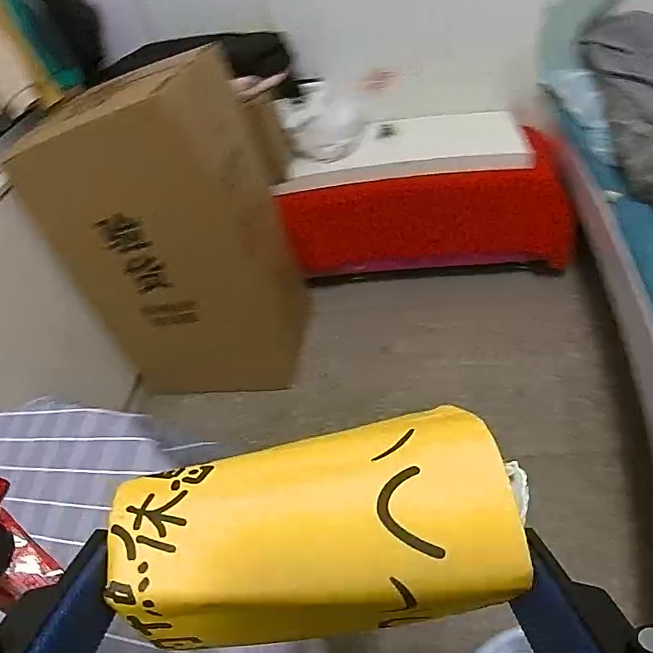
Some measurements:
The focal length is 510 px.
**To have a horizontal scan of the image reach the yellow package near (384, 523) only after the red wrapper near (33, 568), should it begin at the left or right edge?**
left

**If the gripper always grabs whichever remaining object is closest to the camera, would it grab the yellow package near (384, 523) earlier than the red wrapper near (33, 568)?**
yes

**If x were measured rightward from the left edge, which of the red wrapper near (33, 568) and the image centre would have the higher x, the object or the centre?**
the centre

